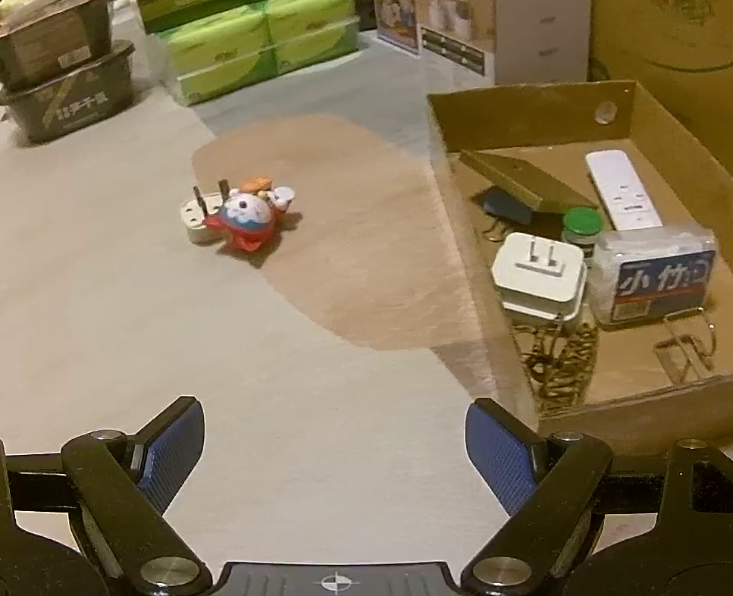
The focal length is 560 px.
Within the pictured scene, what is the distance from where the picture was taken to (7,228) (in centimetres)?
52.2

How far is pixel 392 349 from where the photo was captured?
36.1cm

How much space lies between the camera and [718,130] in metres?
0.428

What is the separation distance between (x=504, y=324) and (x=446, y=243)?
0.510ft

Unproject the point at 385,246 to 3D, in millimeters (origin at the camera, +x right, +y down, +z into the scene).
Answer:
(15, -39, 435)

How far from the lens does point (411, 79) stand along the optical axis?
2.152ft

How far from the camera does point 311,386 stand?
34.7 cm

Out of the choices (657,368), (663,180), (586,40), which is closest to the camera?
(657,368)

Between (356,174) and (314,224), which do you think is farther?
(356,174)

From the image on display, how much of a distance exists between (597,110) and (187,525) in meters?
0.489

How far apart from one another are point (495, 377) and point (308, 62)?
0.556 metres

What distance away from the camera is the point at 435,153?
467 millimetres

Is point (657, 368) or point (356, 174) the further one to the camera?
point (356, 174)

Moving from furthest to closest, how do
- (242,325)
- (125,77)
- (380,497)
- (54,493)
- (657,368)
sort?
(125,77), (242,325), (657,368), (380,497), (54,493)

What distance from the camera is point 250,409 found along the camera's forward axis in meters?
0.337

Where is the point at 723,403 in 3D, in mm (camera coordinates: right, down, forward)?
(188, 57, 251)

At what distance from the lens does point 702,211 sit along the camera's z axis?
403 mm

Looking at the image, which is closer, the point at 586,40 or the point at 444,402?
the point at 444,402

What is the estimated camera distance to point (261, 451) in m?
0.315

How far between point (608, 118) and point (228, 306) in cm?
39.4

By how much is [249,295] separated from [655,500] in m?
0.358

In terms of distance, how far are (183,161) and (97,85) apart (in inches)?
9.13

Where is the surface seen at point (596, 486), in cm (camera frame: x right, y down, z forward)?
(3.5, 2.9, 7.8)
